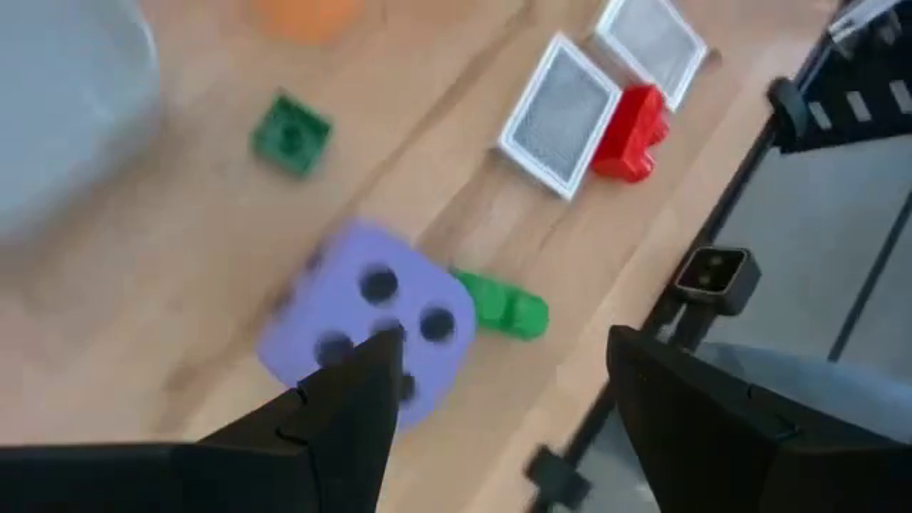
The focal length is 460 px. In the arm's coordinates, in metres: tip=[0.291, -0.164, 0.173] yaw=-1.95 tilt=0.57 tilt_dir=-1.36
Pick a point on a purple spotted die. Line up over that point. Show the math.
Purple spotted die: at (372, 289)
Where the gripper would land: (379, 298)
Offset right in the picture ≈ -0.002 m
Offset up in the picture ≈ 0.003 m
Picture right, in the arm's axes = (cos(yaw), sin(yaw)) = (cos(-1.95), sin(-1.95)) = (-0.370, -0.929)
Picture up, in the arm's axes = (-sin(yaw), cos(yaw)) = (0.929, -0.370)
Move = offset right · picture right + offset up · picture up = -0.002 · (-0.370, -0.929) + 0.003 · (0.929, -0.370) = (0.004, 0.001) m
Goal = tip + move = (0.291, -0.164) + (0.004, 0.001) = (0.295, -0.163) m
Distance to move = √(0.004² + 0.001²) = 0.004 m
Lined up already (within 0.02 m)? 0.004 < 0.02, so yes
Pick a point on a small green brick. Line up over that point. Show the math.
Small green brick: at (289, 140)
Where the gripper would land: (379, 298)
Offset right in the picture ≈ -0.026 m
Offset up in the picture ≈ 0.075 m
Picture right, in the arm's axes = (cos(yaw), sin(yaw)) = (cos(-1.95), sin(-1.95)) = (-0.370, -0.929)
Picture up, in the arm's axes = (-sin(yaw), cos(yaw)) = (0.929, -0.370)
Move = offset right · picture right + offset up · picture up = -0.026 · (-0.370, -0.929) + 0.075 · (0.929, -0.370) = (0.079, -0.004) m
Goal = tip + move = (0.291, -0.164) + (0.079, -0.004) = (0.370, -0.168) m
Distance to move = √(0.079² + (-0.004)²) = 0.079 m
Lined up already (within 0.02 m)? 0.079 ≥ 0.02, so no
